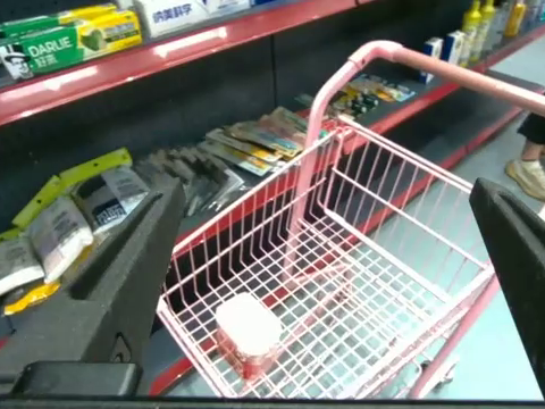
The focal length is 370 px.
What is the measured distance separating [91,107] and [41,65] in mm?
376

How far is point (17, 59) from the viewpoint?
1.735 feet

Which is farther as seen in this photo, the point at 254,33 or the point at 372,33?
the point at 372,33

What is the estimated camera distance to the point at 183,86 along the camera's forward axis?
102.3 centimetres

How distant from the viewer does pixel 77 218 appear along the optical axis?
0.84 m

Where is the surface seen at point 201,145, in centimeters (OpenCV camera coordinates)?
(-20.5, -16.9, 109.6)

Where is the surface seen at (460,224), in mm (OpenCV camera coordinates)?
(799, 86, 1531)

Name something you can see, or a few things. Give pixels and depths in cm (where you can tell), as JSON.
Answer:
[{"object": "cart", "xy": [469, 84]}, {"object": "round white-lidded container", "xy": [248, 330], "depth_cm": 50.8}]

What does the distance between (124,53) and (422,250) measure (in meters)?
1.26

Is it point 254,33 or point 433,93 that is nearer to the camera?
point 254,33

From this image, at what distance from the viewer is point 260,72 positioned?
3.792ft

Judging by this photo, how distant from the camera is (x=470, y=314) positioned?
503 millimetres

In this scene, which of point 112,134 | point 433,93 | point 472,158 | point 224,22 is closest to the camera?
point 224,22

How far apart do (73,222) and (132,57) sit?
41.5 centimetres

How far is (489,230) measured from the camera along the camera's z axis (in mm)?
120

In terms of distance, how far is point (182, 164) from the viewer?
99.8 centimetres

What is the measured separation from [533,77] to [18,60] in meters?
2.75

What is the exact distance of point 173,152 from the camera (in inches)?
41.53
